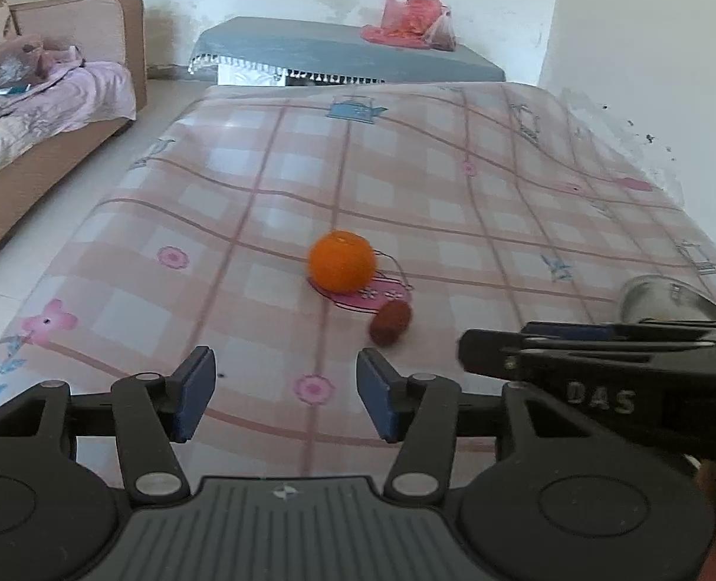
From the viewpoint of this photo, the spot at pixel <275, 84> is 1582 millimetres away.
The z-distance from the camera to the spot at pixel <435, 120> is 427 millimetres.
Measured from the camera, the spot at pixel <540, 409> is 89 millimetres away.
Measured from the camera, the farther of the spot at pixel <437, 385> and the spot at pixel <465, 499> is the spot at pixel <437, 385>.
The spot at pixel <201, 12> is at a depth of 1925 millimetres.
